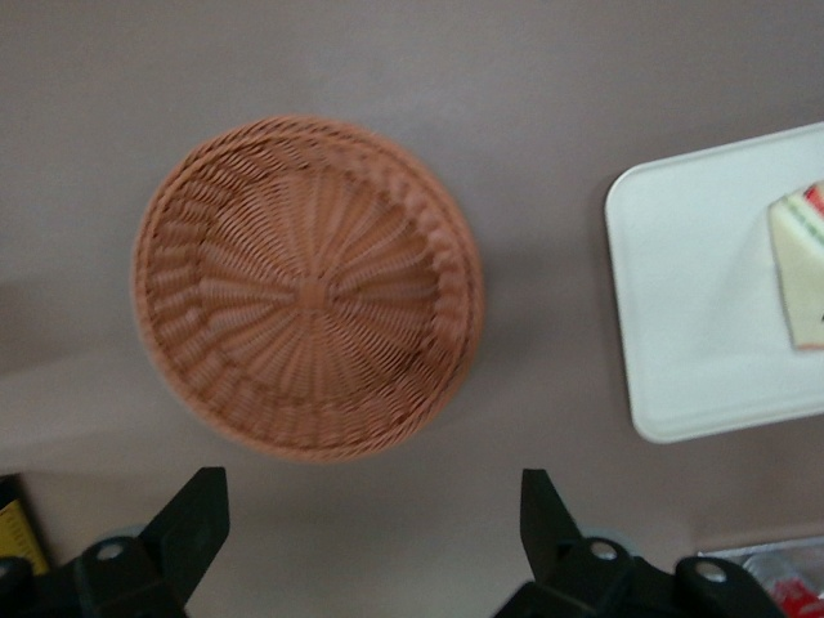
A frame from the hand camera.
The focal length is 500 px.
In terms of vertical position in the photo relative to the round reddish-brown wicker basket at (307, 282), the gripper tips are further down.
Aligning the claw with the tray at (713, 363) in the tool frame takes 0.298m right and 0.045m down.
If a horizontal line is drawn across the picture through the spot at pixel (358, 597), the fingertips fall above it.
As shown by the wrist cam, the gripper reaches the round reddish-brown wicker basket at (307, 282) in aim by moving up.
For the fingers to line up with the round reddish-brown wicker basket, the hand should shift 0.083m left.
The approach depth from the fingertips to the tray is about 0.304m.
